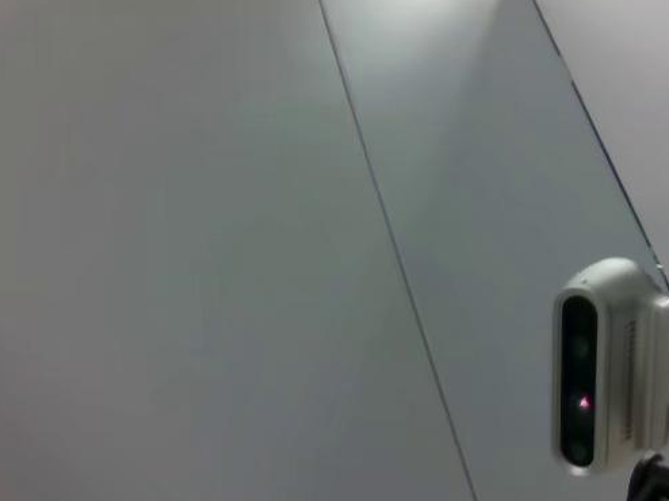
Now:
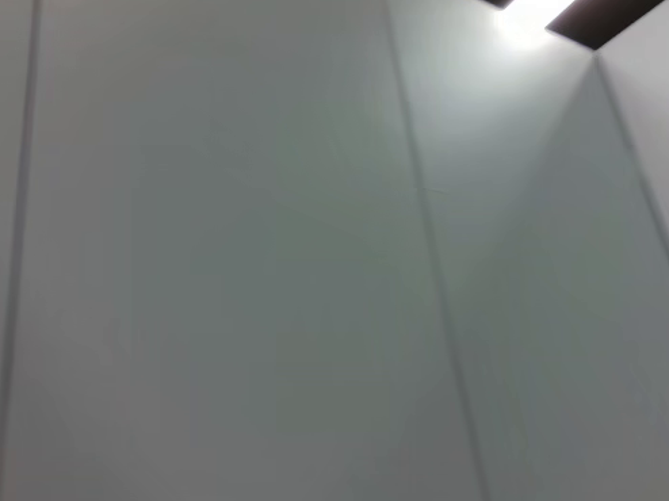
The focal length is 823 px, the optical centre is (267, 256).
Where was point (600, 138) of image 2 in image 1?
[528, 48]
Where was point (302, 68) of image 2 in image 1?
[218, 6]
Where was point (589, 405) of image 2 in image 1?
[544, 317]
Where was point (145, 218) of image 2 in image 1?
[70, 182]
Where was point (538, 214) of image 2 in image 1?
[474, 132]
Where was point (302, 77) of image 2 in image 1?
[219, 16]
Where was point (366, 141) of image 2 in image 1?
[293, 76]
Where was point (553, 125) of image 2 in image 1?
[480, 40]
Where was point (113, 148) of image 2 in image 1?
[25, 111]
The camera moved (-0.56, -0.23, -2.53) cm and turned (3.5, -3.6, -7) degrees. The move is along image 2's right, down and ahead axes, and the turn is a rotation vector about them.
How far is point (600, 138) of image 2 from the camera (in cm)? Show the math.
Match in image 1: (528, 48)
Lens distortion: small
Without the rotation = (528, 48) rotated by (-3.5, 3.6, 7) degrees = (603, 133)
Parallax in y = 133 - 138 = -5 px, too small to triangulate
Depth by eye ≈ 103.9 cm
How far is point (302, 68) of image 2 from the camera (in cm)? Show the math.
Match in image 1: (218, 6)
Lens distortion: small
Without the rotation = (218, 6) rotated by (-3.5, 3.6, 7) degrees = (297, 59)
Parallax in y = 59 - 68 = -9 px, too small to triangulate
Depth by eye ≈ 80.9 cm
